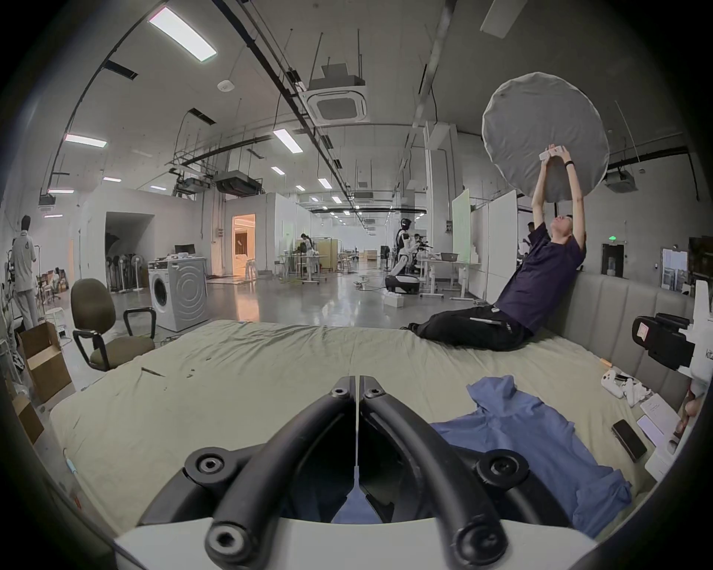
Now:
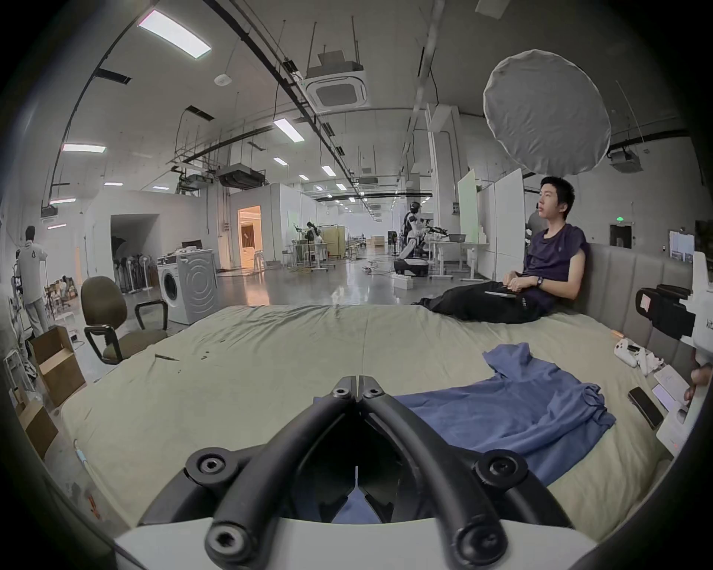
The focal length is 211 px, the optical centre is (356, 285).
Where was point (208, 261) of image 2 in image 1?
[199, 269]
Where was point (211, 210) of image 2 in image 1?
[206, 215]
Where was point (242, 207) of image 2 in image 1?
[237, 215]
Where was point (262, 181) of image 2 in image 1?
[259, 190]
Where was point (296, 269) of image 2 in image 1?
[287, 280]
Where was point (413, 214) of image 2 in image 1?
[405, 231]
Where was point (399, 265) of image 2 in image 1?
[390, 281]
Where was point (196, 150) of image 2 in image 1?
[195, 153]
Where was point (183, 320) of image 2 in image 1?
[171, 327]
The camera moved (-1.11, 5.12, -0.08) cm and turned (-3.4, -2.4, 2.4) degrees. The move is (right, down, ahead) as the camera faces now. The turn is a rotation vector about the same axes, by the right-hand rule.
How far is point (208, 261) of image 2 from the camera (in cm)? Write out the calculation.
Same point in image 1: (199, 269)
Lens distortion: too large to triangulate
Estimated depth ≈ 224.4 cm
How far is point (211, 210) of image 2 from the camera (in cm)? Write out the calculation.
Same point in image 1: (206, 215)
Lens distortion: too large to triangulate
Estimated depth ≈ 604.2 cm
